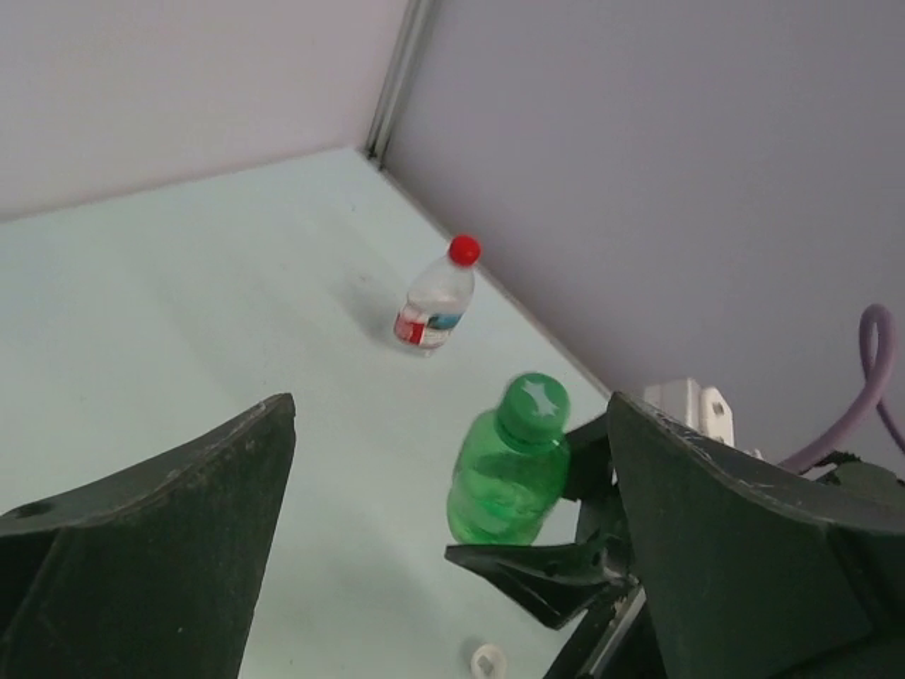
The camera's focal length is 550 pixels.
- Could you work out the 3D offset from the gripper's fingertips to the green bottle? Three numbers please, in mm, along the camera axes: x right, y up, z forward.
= (27, -44, 112)
